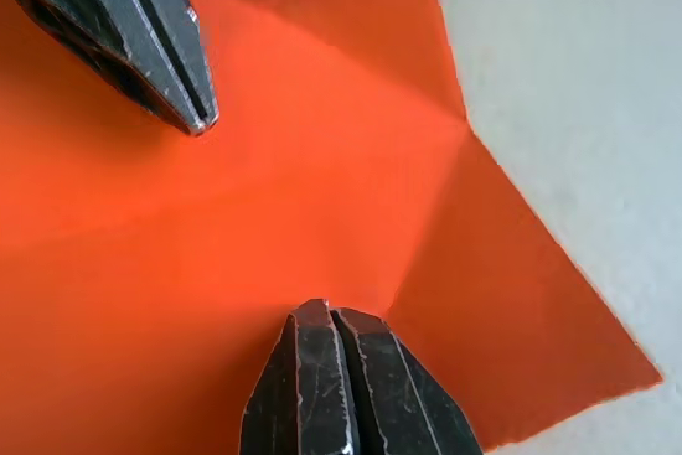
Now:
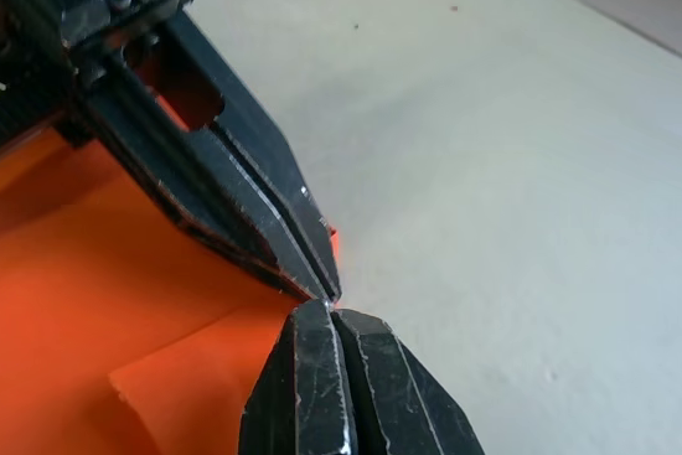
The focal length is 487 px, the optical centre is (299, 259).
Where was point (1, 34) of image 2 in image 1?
out of view
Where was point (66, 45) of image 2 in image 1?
moved
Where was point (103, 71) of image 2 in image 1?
out of view
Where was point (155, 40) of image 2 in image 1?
out of view
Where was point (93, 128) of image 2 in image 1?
out of view
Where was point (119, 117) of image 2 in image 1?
out of view
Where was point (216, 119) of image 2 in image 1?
out of view
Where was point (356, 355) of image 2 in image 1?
on the gripper
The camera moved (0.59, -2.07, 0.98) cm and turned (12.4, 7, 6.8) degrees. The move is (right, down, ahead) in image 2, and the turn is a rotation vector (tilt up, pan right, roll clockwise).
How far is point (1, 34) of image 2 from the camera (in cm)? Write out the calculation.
Match in image 1: out of view, so can't triangulate
Depth ≈ 10.2 cm
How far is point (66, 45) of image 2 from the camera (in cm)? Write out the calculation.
Match in image 1: it moved, so can't triangulate
Depth ≈ 8.9 cm
